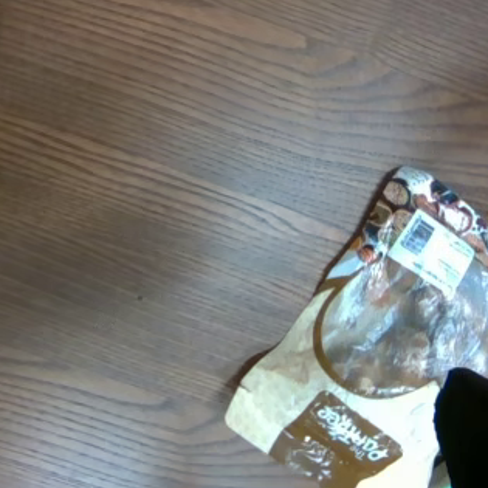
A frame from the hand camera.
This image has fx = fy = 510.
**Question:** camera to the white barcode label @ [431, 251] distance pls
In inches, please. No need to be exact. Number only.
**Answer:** 14

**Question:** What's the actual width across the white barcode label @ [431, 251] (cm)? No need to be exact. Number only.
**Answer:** 5

